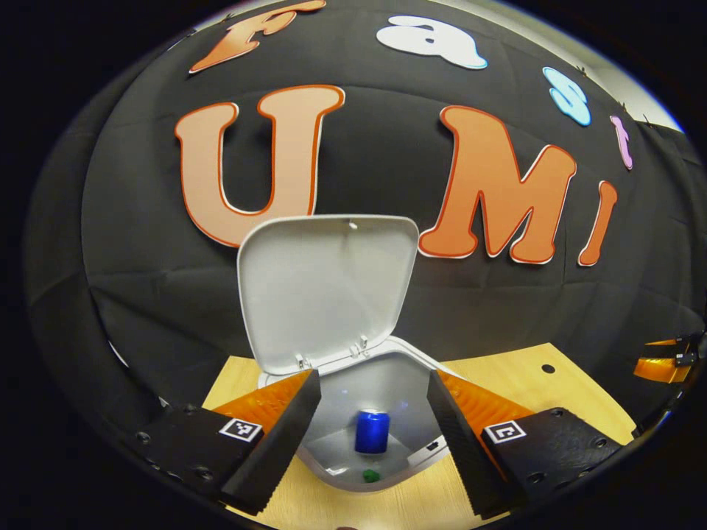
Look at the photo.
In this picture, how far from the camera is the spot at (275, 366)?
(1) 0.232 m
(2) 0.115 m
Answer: 1
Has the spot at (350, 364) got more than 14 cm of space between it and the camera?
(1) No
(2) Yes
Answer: 2
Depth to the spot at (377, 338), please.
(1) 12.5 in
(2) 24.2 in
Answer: 1
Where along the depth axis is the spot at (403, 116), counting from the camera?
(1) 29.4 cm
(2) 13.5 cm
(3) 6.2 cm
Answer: 1
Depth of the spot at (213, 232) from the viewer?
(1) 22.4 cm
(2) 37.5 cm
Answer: 2
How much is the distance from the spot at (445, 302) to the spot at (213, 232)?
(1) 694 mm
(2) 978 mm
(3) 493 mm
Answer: 3
